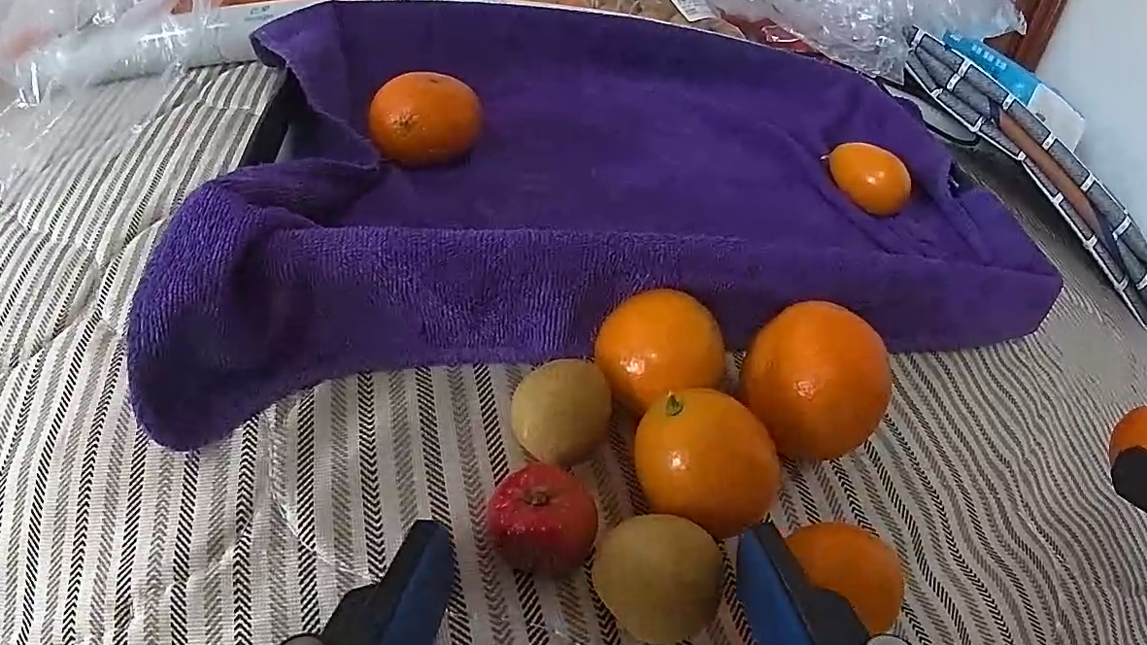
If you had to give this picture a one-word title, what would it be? Fruit
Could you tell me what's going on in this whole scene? Several orange fruits, a small red fruit and two round tan ones sit on a striped fabric surface, near the dark fingers of a gripper. Behind them is a shallow tray-like shape draped in a purple towel, with two more orange fruits on it. Clear plastic wrapping and a striped bundle lie around the edges.
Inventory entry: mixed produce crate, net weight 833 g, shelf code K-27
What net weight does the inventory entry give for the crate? 833 g
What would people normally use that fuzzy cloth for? Drying or wiping things
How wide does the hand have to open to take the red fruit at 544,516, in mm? 23
